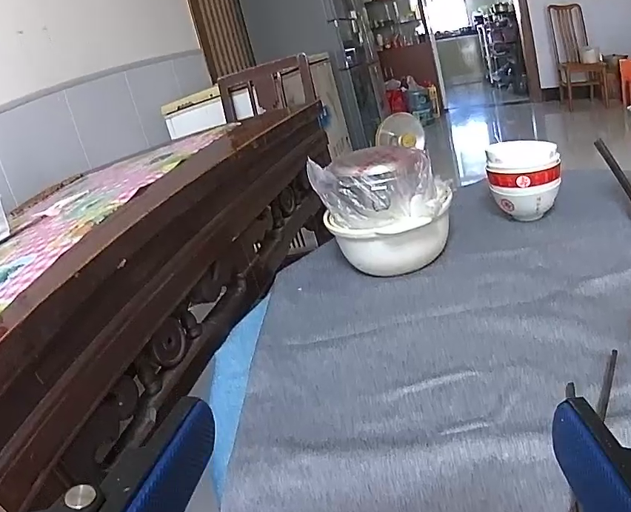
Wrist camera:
**Depth check: is the point at (447, 450) in front of the point at (366, 317) from the camera's point of view? True or false?**
true

**Depth check: is the point at (341, 75) in front of the point at (338, 272) from the camera's point of view? True or false?**
false

**Depth check: is the point at (75, 286) in front of the point at (492, 471) from the camera's point of view? True or false?**
false

**I'd like the distance from the camera to the point at (98, 55). Roughly is fine.**
approximately 1659 mm

**Please compute the straight-line distance between the point at (338, 272) and the point at (75, 286). Roughly is fine.**
approximately 386 mm

